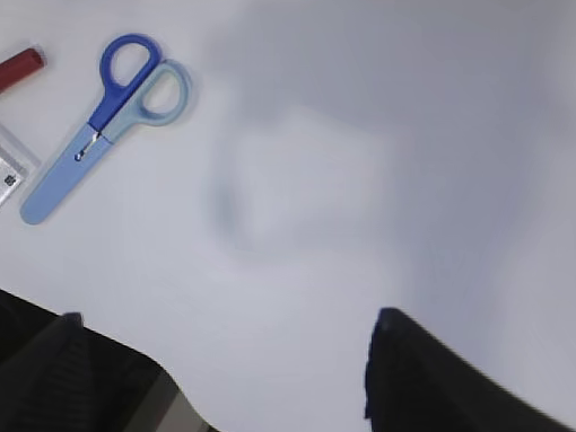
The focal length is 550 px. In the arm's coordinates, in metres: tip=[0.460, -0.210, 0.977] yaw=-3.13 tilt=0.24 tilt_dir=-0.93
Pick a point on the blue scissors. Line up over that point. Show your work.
Blue scissors: at (121, 109)
Going straight down, the gripper lands at: (266, 177)
Offset right in the picture ≈ -0.079 m
Offset up in the picture ≈ 0.035 m
Picture right, in the arm's axes = (cos(yaw), sin(yaw)) = (cos(-3.13), sin(-3.13)) = (-1.000, -0.012)
Picture up, in the arm's axes = (-sin(yaw), cos(yaw)) = (0.012, -1.000)
Move = offset right · picture right + offset up · picture up = -0.079 · (-1.000, -0.012) + 0.035 · (0.012, -1.000) = (0.079, -0.034) m
New position = tip + move = (0.460, -0.210) + (0.079, -0.034) = (0.539, -0.244) m
Distance to move = √(0.079² + (-0.034)²) = 0.086 m
Lined up before the move (within 0.02 m)? 0.086 ≥ 0.02, so no
